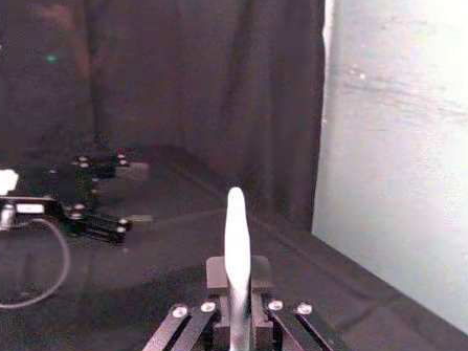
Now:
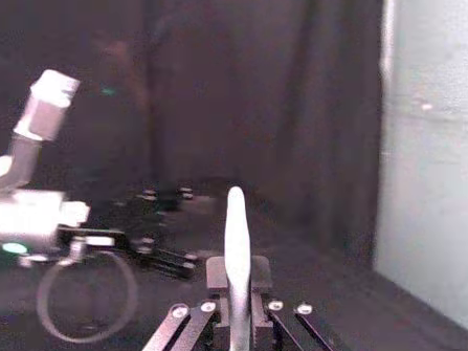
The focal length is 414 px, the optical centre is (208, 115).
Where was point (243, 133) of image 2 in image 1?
[188, 101]
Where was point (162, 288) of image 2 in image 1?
[100, 253]
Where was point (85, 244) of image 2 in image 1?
[15, 212]
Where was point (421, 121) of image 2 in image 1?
[357, 90]
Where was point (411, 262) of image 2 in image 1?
[344, 222]
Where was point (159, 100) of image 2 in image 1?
[102, 66]
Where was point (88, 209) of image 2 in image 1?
[17, 177]
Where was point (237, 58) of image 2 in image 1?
[181, 25]
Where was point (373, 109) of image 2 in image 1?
[313, 78]
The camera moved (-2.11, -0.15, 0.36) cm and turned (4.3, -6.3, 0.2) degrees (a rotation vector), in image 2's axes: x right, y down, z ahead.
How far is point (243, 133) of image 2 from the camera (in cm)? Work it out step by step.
Same point in image 1: (188, 101)
Lens distortion: small
With the camera's turn undone = (188, 101) rotated by (-4.3, 6.3, -0.2) degrees = (234, 132)
Disparity in x = 234 - 243 = -9 px, too small to triangulate
Depth ≈ 91.3 cm
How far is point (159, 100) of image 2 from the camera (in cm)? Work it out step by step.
Same point in image 1: (102, 66)
Lens distortion: small
With the camera's turn undone = (102, 66) rotated by (-4.3, 6.3, -0.2) degrees = (150, 98)
Disparity in x = 150 - 159 = -9 px, too small to triangulate
Depth ≈ 86.2 cm
